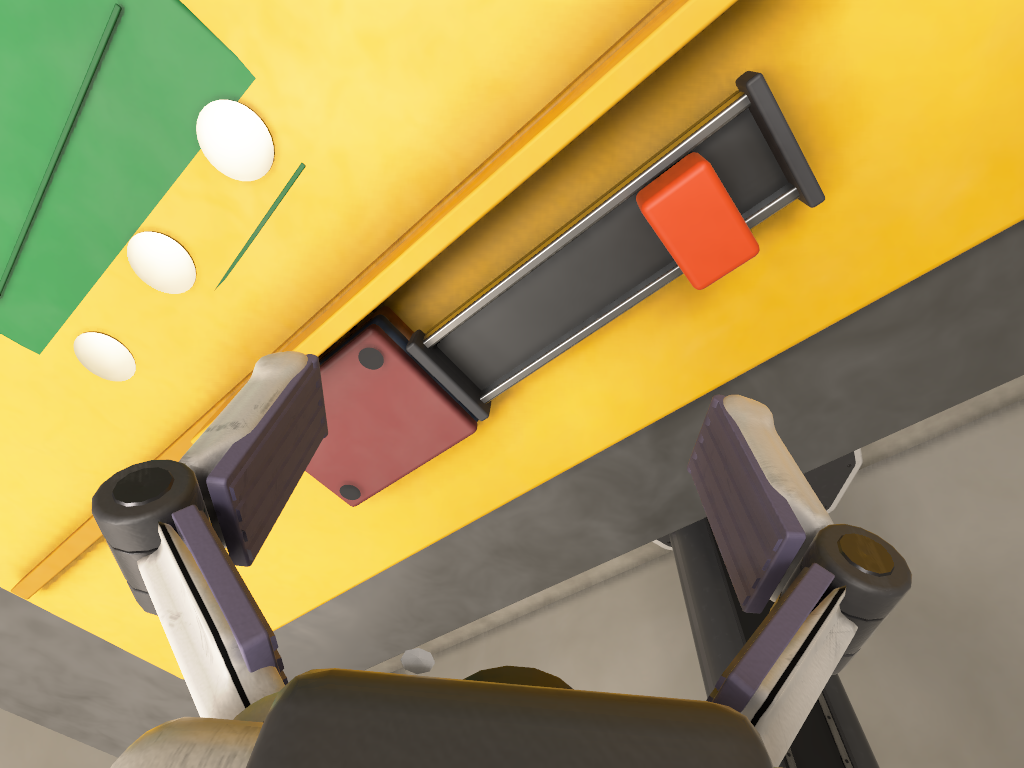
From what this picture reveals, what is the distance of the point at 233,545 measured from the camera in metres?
0.101

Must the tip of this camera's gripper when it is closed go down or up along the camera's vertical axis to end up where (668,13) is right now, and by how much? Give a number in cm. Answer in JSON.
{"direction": "up", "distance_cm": 15.6}

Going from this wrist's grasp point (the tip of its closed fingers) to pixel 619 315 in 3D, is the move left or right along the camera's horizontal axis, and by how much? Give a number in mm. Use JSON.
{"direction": "right", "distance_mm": 64}

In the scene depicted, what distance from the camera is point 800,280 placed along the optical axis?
12.54 inches

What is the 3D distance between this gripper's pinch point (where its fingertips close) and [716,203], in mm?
166

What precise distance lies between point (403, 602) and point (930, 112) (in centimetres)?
55.8

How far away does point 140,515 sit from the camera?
0.273ft

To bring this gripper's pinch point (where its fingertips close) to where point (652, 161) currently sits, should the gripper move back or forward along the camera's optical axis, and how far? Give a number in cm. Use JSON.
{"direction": "forward", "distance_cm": 13.5}

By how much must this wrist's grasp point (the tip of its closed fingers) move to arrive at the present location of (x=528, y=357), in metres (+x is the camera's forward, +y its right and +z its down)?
(0.209, 0.011, -0.024)

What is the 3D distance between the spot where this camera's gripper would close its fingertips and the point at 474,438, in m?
0.270

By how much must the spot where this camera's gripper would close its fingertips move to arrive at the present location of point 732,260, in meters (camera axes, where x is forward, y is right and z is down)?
(0.119, 0.106, -0.067)

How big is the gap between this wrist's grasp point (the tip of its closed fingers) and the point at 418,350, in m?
0.201

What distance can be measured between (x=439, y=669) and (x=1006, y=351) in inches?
84.89

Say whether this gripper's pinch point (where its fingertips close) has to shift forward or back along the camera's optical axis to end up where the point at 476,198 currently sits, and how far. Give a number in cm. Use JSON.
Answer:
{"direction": "forward", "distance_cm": 10.8}

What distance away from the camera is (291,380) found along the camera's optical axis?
0.388 ft

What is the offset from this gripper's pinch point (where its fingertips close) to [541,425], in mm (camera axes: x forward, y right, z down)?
(256, 22, 23)

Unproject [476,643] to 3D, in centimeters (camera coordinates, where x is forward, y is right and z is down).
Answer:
(203.7, -13.6, 99.8)

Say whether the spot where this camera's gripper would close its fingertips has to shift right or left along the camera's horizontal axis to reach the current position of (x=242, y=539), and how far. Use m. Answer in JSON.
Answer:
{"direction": "left", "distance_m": 0.051}

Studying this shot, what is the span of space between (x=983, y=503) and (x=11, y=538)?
1.742 meters

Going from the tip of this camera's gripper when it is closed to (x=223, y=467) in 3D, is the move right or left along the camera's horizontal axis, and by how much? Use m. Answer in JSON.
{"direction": "left", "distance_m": 0.052}
